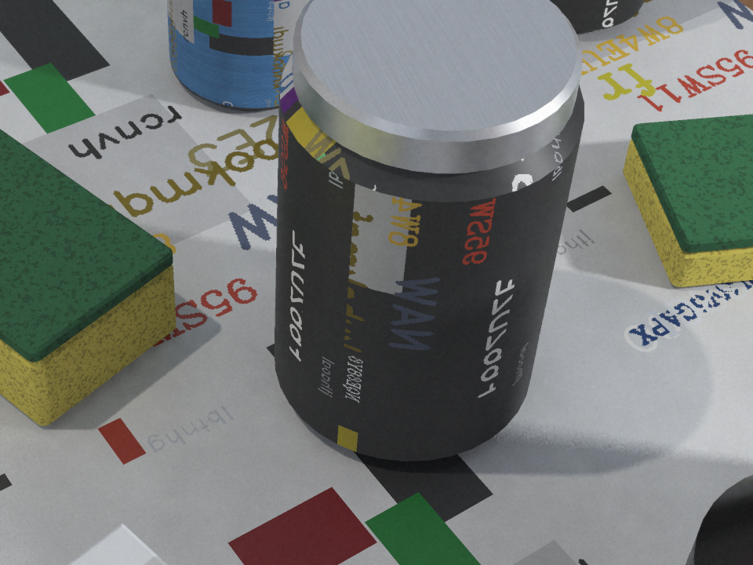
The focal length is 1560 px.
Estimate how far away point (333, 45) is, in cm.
41.7
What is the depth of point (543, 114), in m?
0.405
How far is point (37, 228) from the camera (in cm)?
50.4
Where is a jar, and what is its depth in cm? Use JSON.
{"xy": [420, 215], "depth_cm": 41.1}
